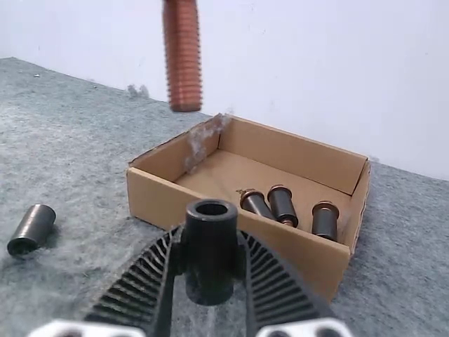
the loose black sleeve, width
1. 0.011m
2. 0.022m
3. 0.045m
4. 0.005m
2
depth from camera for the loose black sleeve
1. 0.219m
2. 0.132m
1
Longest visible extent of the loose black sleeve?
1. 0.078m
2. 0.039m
2
